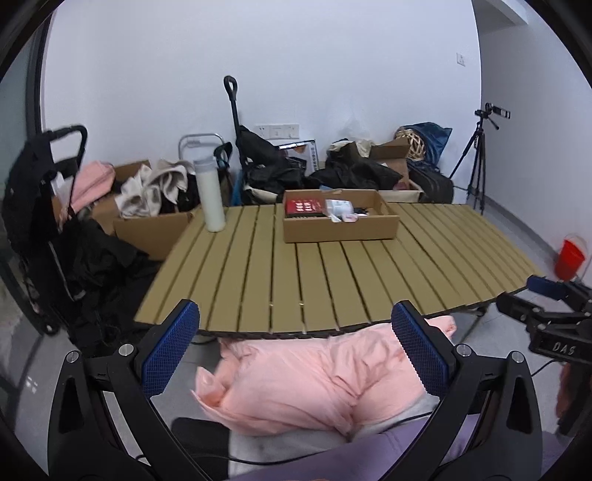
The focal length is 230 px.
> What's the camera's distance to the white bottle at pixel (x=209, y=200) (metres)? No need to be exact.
Approximately 0.61 m.
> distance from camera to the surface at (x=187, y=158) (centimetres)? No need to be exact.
Looks like 121 cm.
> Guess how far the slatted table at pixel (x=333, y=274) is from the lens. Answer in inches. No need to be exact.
Roughly 19 in from the viewpoint.
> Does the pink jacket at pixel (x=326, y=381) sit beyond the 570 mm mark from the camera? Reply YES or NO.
NO
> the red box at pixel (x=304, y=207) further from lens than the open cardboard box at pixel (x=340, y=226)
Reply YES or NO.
YES
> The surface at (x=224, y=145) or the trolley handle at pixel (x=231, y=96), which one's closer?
Going with the trolley handle at pixel (x=231, y=96).
